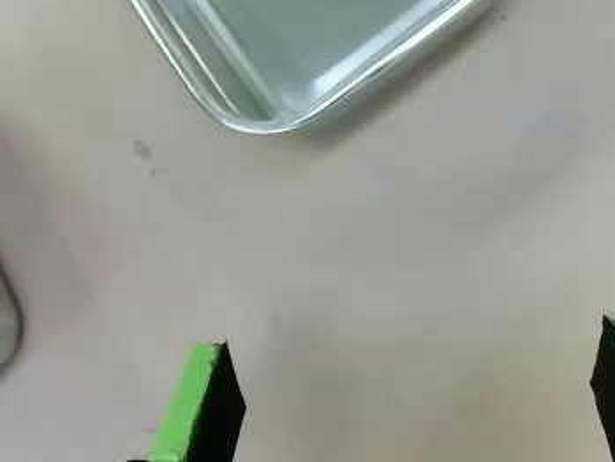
Operator: Could you estimate how far pixel (476, 170) is from the camera?
A. 23.4 cm
B. 16.3 cm
Robot: A
Operator: Camera-to-pixel (356, 198) range?
A. 24.6 cm
B. 13.2 cm
Robot: A
Operator: Checking: how far is pixel (469, 439) from my camera right now?
A. 23.5 cm
B. 10.8 cm
Robot: A
